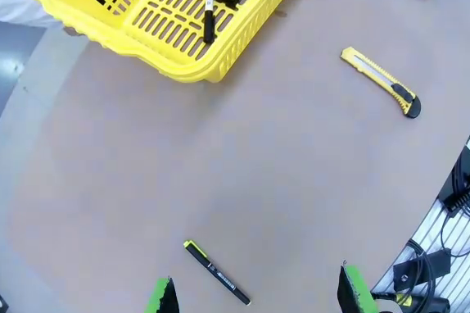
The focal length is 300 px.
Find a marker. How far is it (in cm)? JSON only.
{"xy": [191, 247], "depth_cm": 41.6}
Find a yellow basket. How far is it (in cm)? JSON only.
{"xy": [155, 25], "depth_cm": 38.2}
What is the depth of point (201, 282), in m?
0.430
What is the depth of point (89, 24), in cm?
21.0
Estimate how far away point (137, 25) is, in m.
0.384
